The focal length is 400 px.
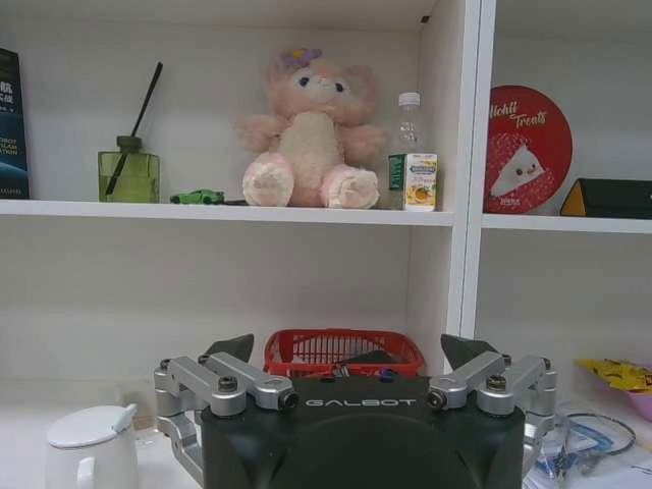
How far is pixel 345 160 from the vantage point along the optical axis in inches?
25.82

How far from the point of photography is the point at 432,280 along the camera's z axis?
23.94 inches

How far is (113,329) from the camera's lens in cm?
76.5

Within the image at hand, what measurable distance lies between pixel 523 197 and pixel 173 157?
62.6 cm

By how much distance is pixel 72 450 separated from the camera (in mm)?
412

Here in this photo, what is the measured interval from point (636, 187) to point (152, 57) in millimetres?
874

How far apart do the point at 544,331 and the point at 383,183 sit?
1.467ft

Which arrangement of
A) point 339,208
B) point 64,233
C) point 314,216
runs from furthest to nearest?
point 64,233, point 339,208, point 314,216

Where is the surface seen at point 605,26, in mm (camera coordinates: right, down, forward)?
(475, -382, 678)

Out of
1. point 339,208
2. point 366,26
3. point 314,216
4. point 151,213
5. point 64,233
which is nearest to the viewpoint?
point 151,213

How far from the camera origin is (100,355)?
0.77 metres

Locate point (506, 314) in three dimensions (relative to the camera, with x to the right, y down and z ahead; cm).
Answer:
(35.2, 12.5, 78.2)

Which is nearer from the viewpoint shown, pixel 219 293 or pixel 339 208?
pixel 339 208

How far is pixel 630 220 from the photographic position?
0.53 metres

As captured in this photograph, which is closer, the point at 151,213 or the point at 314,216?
the point at 151,213

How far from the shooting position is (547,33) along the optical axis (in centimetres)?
70.2

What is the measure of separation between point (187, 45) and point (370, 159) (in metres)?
0.39

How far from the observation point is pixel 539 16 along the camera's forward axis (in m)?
0.65

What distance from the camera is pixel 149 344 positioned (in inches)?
30.33

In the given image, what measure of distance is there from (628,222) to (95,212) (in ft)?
2.25

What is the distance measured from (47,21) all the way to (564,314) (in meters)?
1.10

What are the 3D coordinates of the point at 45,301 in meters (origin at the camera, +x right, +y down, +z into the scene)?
(-0.537, 0.096, 0.757)

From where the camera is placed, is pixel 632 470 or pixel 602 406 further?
pixel 602 406
